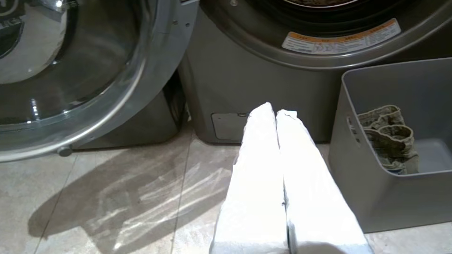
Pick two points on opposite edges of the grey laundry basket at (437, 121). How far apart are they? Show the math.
True span ≈ 36.3 cm
Edges: (430, 60), (450, 220)
Span in pixels = √((450 − 430)² + (220 − 60)²) = 161 px
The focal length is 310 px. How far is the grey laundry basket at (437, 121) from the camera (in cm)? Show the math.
Depth = focal length × true span ÷ span in pixels = 310 × 36.3 ÷ 161 = 69.9 cm
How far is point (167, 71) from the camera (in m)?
0.549
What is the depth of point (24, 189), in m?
0.841
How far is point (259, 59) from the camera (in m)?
0.648
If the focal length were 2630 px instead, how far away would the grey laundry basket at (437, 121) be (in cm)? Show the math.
Depth = focal length × true span ÷ span in pixels = 2630 × 36.3 ÷ 161 = 593.0 cm
